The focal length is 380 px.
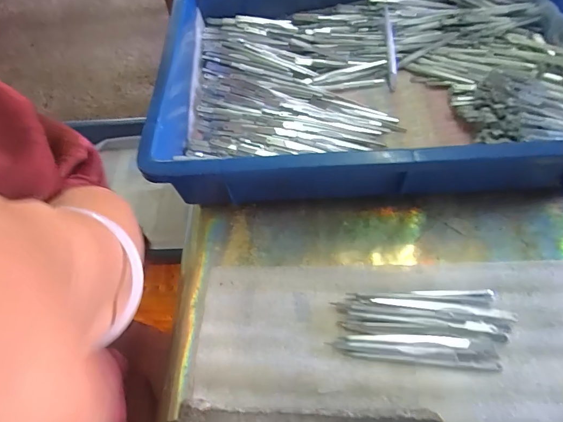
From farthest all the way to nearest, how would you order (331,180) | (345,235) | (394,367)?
(345,235) → (331,180) → (394,367)

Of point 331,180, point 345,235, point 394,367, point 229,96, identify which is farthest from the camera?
point 229,96

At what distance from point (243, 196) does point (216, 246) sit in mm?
52

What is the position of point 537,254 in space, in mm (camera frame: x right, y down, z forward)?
(213, 36, 318)

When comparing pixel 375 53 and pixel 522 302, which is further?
pixel 375 53

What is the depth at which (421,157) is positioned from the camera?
11.11 inches

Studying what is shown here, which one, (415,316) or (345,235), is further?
(345,235)

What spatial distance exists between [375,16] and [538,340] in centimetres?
36.5

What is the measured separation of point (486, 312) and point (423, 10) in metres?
0.345

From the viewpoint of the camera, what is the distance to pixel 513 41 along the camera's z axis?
0.412 meters

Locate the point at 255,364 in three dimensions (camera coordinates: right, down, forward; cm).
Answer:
(-2.0, 11.5, 28.6)

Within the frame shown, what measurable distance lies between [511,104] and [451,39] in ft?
0.447

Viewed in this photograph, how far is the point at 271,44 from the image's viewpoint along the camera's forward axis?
439 mm

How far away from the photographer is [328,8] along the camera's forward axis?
0.453 m

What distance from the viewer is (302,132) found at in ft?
1.222

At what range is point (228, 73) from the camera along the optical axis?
0.427m

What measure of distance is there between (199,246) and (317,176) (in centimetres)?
12.7

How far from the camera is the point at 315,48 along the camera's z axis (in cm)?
43.8

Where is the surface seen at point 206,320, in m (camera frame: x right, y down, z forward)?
(-0.060, 0.087, 0.302)

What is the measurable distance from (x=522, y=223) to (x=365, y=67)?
0.228 meters

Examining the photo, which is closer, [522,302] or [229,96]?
[522,302]

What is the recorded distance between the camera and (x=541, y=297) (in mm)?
296

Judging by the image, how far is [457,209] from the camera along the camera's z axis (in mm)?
344
